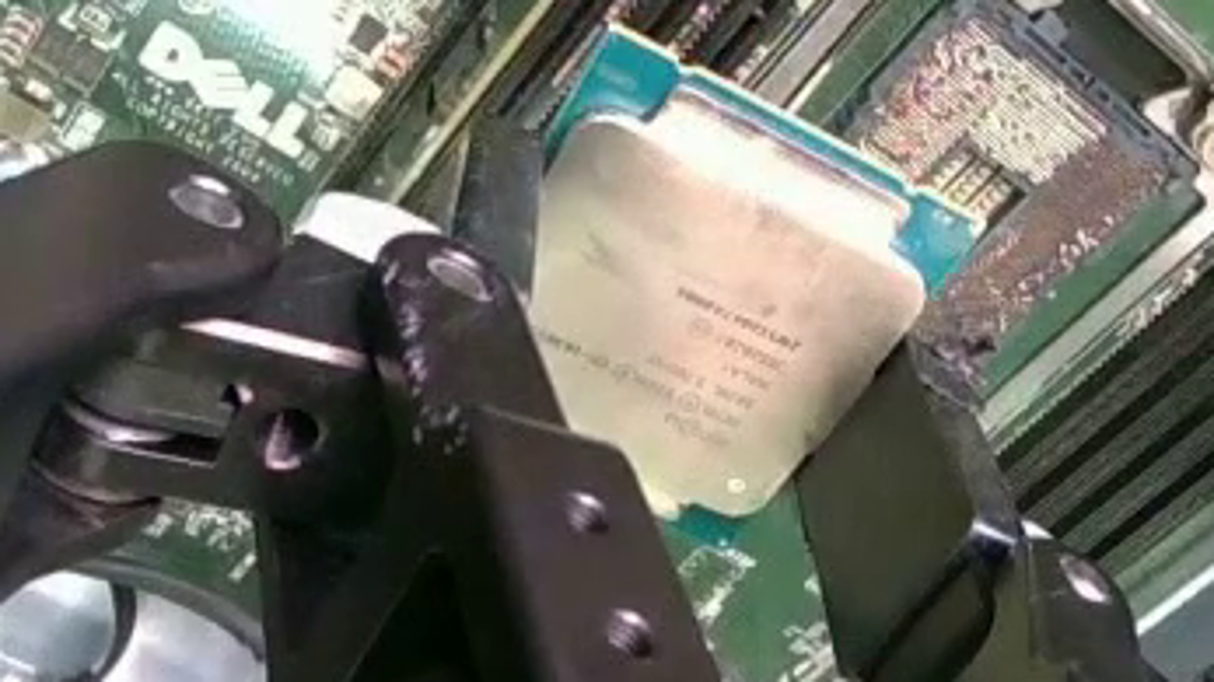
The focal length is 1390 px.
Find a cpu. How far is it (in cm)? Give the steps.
Location: (725, 288)
Edge pixels: (537, 195), (861, 389)
Size in the image = sqrt((861 - 537)^2 + (389 - 195)^2) = 378 px
True size: about 4.2 cm
Distance from the camera = focal length * true size / size in the image = 1390 * 4.2 / 378 = 15.4 cm
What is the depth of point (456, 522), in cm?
8.5
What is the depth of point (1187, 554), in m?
0.262
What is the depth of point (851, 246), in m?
0.141
